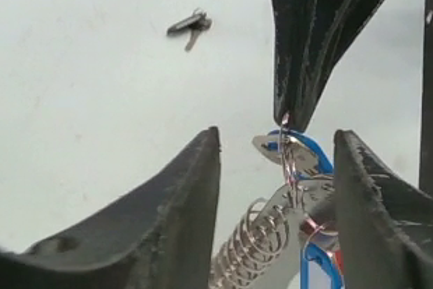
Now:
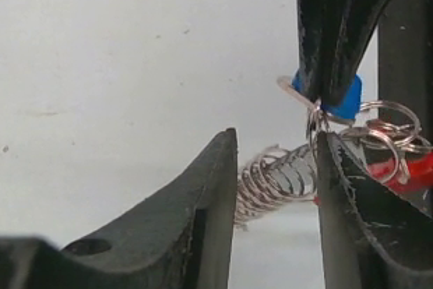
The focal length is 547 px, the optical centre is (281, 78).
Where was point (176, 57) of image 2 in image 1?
[247, 189]
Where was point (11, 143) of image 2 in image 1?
hidden
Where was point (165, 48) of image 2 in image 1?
[239, 180]
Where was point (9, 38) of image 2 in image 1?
[117, 165]
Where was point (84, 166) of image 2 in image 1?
hidden
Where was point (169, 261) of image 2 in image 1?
on the gripper
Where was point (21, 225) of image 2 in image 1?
out of view
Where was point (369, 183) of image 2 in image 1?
on the gripper
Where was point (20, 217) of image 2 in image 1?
out of view
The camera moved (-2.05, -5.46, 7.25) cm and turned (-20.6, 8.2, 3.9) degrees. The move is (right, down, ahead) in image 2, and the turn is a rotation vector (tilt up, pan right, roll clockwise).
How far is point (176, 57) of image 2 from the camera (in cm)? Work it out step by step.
Same point in image 1: (247, 189)
Lens distortion: small
Without the rotation = (247, 189) rotated by (20.6, -8.2, -3.9) degrees = (168, -5)
Disparity in y = -5 - 57 = -62 px
Pixels from centre = -5 - 78 = -83 px
Depth = (focal length · move down - pixels from centre · move ahead) / disparity = (547 · (-5.46) - (-83) · 7.25) / (-62) = (-2986.62 - (-601.75)) / (-62) = -2384.87 / (-62) = 38.5 cm
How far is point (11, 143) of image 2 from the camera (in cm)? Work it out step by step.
Same point in image 1: hidden, so can't triangulate
Depth ≈ 36.5 cm
